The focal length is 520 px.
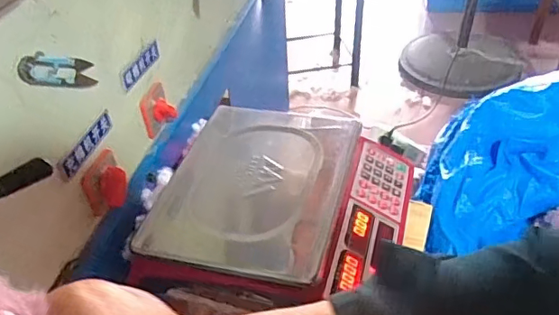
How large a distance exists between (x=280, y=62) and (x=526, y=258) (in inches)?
54.07

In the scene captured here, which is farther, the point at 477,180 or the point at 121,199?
the point at 477,180

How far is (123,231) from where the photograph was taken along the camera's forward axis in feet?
2.128

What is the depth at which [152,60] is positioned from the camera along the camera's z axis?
70.7cm

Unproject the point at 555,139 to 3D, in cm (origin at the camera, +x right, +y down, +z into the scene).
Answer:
(64.9, -4.2, 120.5)

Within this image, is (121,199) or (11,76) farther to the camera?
(121,199)

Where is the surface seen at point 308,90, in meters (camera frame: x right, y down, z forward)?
(0.102, -0.232, 1.807)

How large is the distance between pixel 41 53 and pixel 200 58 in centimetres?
41.4

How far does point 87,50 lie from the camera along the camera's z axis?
1.886ft

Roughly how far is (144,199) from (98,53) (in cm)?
18.9

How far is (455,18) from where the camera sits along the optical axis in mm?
2282

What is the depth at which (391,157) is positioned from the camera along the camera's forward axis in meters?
0.765

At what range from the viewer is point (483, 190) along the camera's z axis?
1104 mm

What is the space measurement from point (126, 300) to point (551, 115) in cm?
115.5

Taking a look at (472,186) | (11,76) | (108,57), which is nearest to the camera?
(11,76)

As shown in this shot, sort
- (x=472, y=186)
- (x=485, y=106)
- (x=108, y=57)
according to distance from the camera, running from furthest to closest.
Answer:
1. (x=485, y=106)
2. (x=472, y=186)
3. (x=108, y=57)

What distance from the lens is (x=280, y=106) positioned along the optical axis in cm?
167.1

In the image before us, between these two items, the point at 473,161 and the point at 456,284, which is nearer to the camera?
the point at 456,284

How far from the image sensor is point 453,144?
118.0cm

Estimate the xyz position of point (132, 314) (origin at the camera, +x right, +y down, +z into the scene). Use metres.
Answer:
(-0.073, 0.078, 0.261)

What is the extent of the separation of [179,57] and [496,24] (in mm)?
1758

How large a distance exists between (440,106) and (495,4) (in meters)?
0.854

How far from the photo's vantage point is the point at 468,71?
5.686 ft
